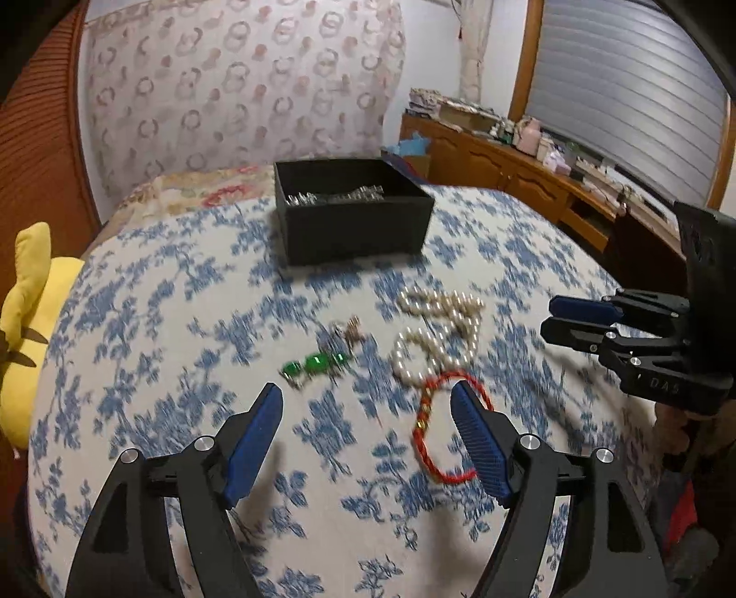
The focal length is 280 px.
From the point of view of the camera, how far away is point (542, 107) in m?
1.247

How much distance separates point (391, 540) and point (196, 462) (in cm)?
9.7

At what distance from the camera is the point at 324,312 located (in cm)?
19.8

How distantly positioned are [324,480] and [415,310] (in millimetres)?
132

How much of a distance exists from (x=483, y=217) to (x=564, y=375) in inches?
9.86

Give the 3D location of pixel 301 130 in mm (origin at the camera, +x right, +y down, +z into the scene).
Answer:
(-483, -1321, 1705)

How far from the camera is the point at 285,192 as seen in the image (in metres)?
0.288

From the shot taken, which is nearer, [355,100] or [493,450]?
[493,450]

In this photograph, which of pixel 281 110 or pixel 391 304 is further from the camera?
pixel 281 110

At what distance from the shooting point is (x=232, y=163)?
1.653m

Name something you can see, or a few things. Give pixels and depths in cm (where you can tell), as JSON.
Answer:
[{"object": "floral bedspread", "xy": [193, 190], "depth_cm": 98.1}, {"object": "red cord bracelet", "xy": [442, 427]}, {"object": "black box", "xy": [352, 220], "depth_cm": 21.5}, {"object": "yellow plush toy", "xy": [23, 321]}, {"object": "white pearl necklace", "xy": [437, 340]}]

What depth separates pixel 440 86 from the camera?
1.767m

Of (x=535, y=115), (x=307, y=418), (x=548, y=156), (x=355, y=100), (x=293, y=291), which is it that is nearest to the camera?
(x=307, y=418)

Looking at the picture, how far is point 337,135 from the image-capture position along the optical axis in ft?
6.005

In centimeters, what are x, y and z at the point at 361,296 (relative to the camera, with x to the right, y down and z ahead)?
(-0.5, -1.3, 21.5)

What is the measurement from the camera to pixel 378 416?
0.149m

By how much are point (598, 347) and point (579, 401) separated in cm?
6.5

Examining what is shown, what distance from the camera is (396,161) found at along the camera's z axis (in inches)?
54.44
